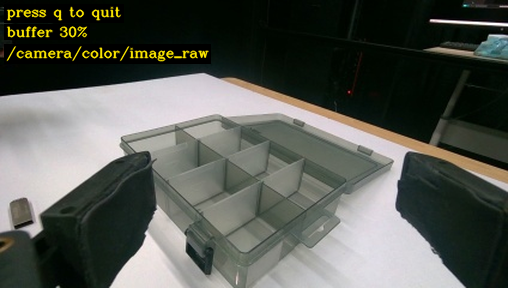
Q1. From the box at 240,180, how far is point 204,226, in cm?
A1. 7.3 centimeters

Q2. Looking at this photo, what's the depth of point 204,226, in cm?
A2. 17.8 centimeters

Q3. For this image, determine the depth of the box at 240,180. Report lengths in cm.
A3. 24.4 centimeters

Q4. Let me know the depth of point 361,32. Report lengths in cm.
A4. 153.6 centimeters

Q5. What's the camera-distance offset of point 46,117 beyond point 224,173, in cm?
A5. 13.1 centimeters

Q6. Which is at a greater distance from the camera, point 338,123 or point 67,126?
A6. point 338,123

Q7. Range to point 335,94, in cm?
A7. 185.5 centimeters

